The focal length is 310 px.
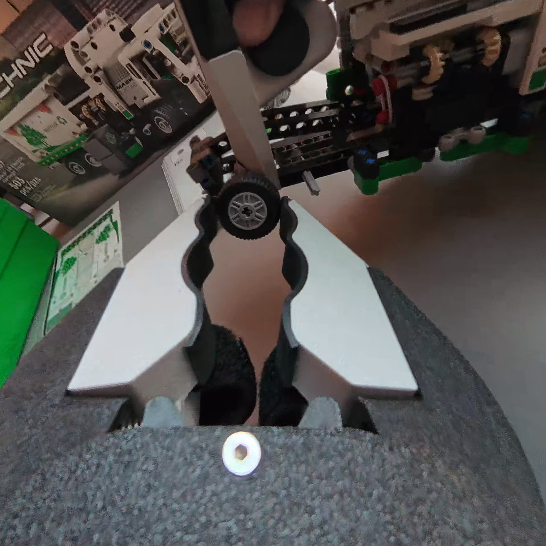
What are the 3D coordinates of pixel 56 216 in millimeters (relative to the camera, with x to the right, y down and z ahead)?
(-301, -80, 399)

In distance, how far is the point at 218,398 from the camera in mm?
106

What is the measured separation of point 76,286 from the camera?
332mm

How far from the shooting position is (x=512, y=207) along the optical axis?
161 mm

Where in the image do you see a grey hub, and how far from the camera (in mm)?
(248,209), 137 mm

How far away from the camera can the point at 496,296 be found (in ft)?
0.487

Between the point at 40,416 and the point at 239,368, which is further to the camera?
the point at 239,368

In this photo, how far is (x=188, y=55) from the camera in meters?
0.320

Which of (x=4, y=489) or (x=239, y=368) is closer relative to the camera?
(x=4, y=489)

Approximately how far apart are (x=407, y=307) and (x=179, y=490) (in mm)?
66

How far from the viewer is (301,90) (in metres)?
0.266

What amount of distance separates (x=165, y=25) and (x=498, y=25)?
0.322 metres

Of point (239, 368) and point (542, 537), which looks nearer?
point (542, 537)

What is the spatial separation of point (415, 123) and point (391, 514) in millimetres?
131

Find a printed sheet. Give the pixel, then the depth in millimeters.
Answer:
(88, 258), 350 millimeters

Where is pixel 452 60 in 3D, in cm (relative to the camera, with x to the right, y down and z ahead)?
(6.4, -7.8, 11.0)

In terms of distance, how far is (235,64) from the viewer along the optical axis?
4.23 inches

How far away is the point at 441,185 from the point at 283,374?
0.515 feet

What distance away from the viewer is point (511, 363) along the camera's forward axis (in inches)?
5.39
